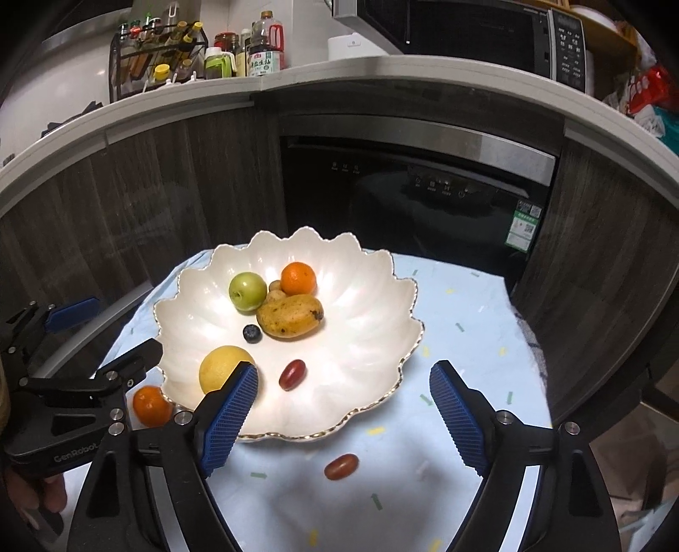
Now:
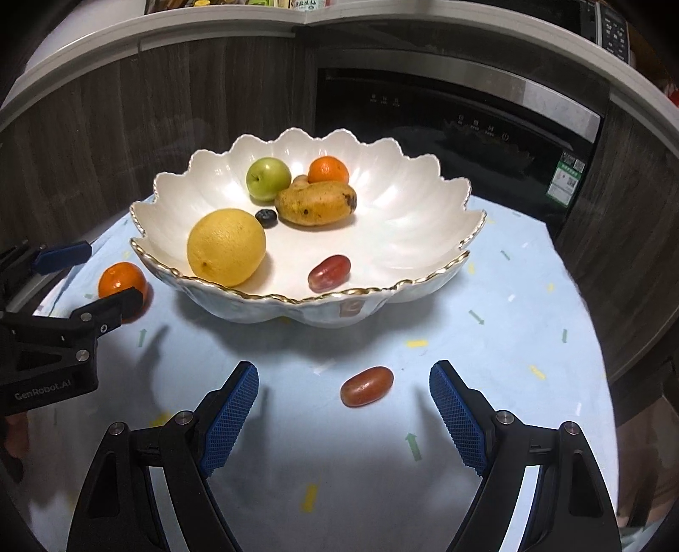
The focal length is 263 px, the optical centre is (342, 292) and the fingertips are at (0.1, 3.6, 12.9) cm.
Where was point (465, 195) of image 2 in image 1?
[412, 298]
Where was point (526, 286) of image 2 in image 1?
[479, 354]
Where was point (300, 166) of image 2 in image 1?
[273, 270]
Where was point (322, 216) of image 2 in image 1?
[296, 331]
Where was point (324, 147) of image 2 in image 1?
[291, 252]
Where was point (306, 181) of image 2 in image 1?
[279, 290]
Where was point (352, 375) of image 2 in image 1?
[329, 461]
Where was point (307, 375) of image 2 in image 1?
[299, 462]
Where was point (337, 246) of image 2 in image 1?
[310, 353]
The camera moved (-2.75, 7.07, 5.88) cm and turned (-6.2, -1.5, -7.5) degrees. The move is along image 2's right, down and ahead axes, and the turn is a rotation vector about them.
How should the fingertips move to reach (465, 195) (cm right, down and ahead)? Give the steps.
Match in image 1: (412, 298)
Lens distortion: too large to triangulate
Depth ≈ 19.3 cm
Right of the camera ≈ 10.4 cm
Down from the camera ≈ -8.2 cm
From the fingertips = (right, down, depth) - fingertips = (10.4, -8.2, 19.3) - (0.1, 3.6, 12.9) = (10.3, -11.8, 6.4) cm
Between the fingers? no
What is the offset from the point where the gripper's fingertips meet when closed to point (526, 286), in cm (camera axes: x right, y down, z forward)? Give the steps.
Match in image 1: (479, 354)
Lens distortion: too large to triangulate
Depth ≈ 20.9 cm
Right of the camera ≈ 17.8 cm
Down from the camera ≈ -0.6 cm
From the fingertips = (right, down, depth) - fingertips = (17.8, -0.6, 20.9) - (0.1, 3.6, 12.9) = (17.7, -4.2, 8.0) cm
Between the fingers? no
